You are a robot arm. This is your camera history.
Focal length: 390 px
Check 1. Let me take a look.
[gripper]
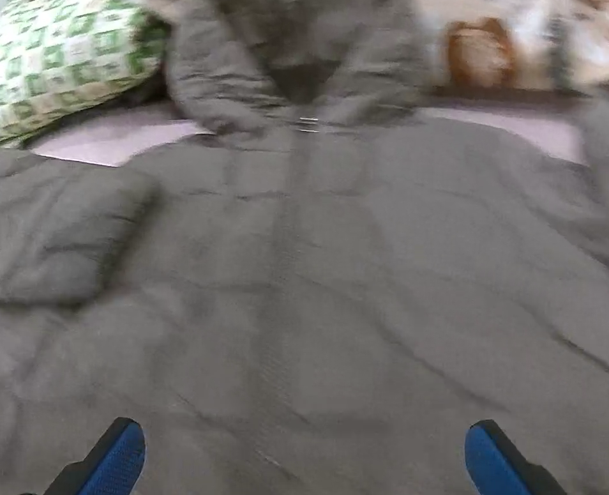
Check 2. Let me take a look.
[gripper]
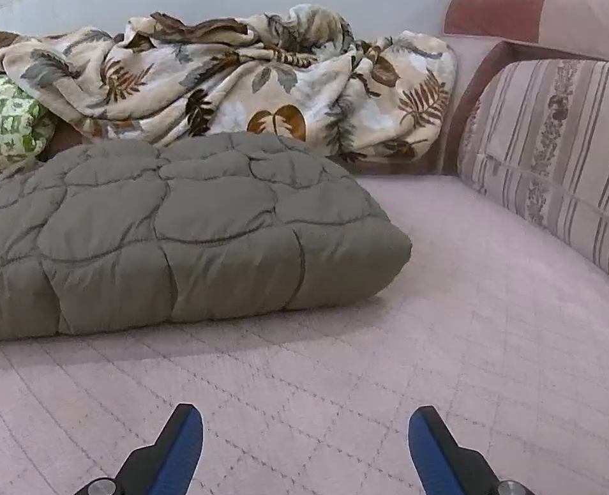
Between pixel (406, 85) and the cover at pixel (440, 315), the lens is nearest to the cover at pixel (440, 315).
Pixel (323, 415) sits 23.9 cm from the camera.
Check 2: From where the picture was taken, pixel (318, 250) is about 30.2 cm away.
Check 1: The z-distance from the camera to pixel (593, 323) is 17.8 cm.
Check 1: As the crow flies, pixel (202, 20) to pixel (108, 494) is 42.9 cm.
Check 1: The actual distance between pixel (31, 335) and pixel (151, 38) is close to 43.5 cm.
